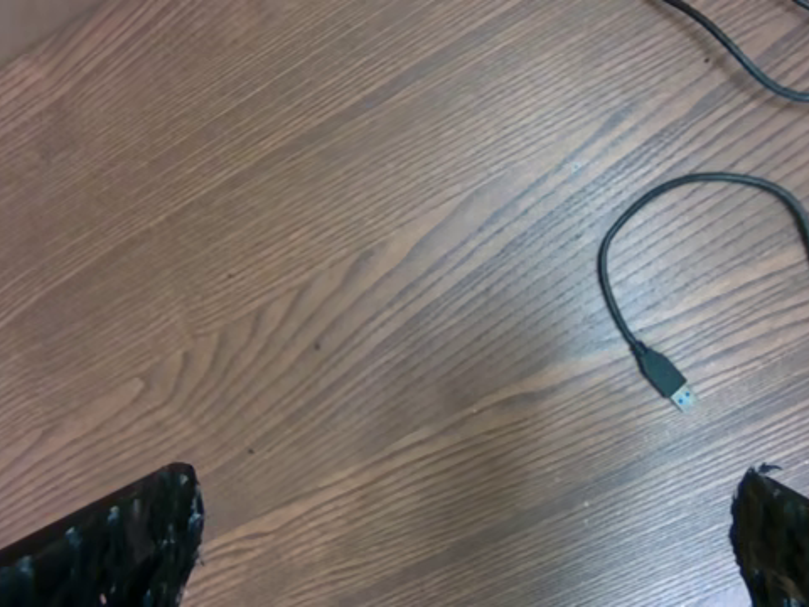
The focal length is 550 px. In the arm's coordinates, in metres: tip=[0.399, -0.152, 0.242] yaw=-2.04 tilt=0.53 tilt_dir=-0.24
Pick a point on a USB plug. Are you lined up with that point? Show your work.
USB plug: pixel (659, 370)
Spot straight below the gripper: (526, 384)
Offset right in the image ~ 0.080 m
Offset up in the image ~ 0.010 m
Image right, in the arm's axes = (cos(yaw), sin(yaw)) = (cos(-2.04), sin(-2.04)) = (-0.452, -0.892)
Image up, in the arm's axes = (-sin(yaw), cos(yaw)) = (0.892, -0.452)
Move = offset right * image right + offset up * image up = 0.080 * (-0.452, -0.892) + 0.010 * (0.892, -0.452) = (-0.027, -0.076) m
Goal = tip + move = (0.399, -0.152) + (-0.027, -0.076) = (0.372, -0.228) m
Length of the move = sqrt((-0.027)**2 + (-0.076)**2) = 0.081 m
Lined up (within 0.02 m)? 0.081 >= 0.02, so no
